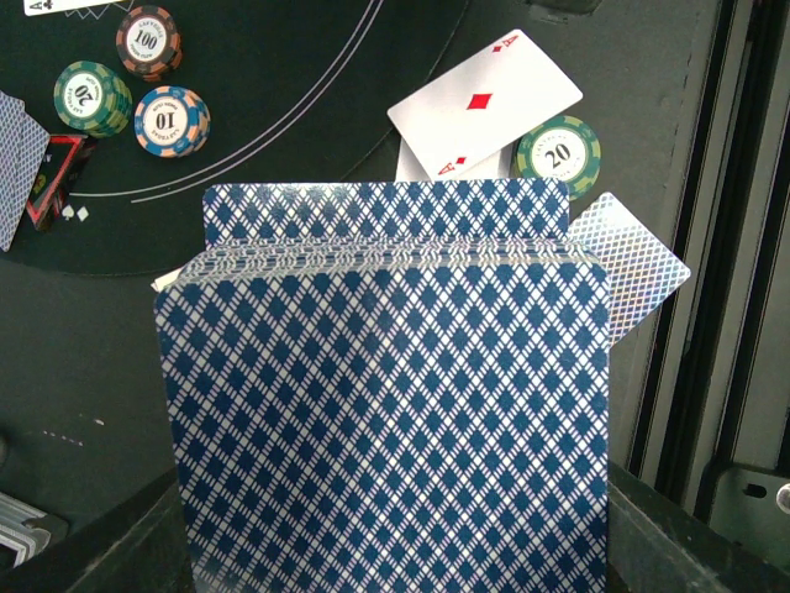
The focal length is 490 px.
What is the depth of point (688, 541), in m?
0.06
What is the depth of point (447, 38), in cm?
26.7
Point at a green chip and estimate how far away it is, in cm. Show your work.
Position in the image: (561, 148)
Edges: (524, 137), (599, 170)
Size in the image = sqrt((599 - 524)^2 + (170 - 137)^2) = 82 px
Real size ≈ 4.1 cm
Distance from the camera = focal length * real size / size in the image = 490 * 4.1 / 82 = 24.5 cm
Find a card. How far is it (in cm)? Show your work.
Position in the image: (500, 93)
Edges: (412, 150), (550, 62)
Size in the image = sqrt((550 - 412)^2 + (150 - 62)^2) = 164 px
Real size ≈ 8.3 cm
Distance from the camera = focal length * real size / size in the image = 490 * 8.3 / 164 = 24.8 cm
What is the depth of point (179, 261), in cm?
29.5
